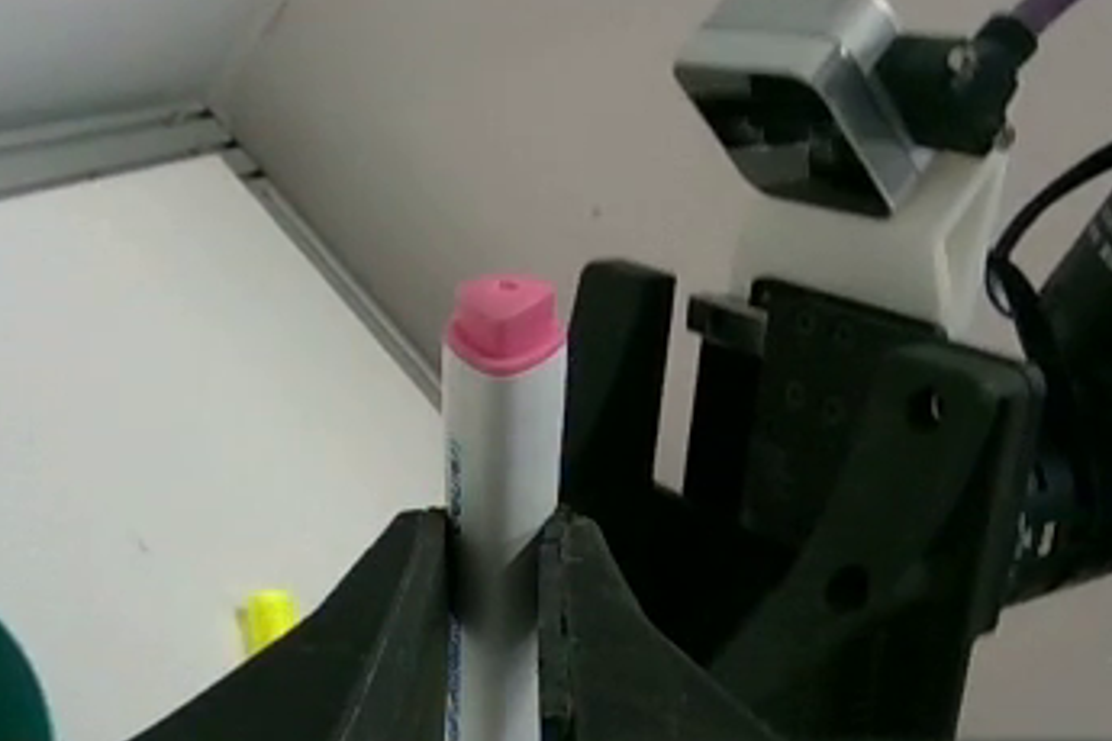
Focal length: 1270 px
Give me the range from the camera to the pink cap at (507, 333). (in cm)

13.0 centimeters

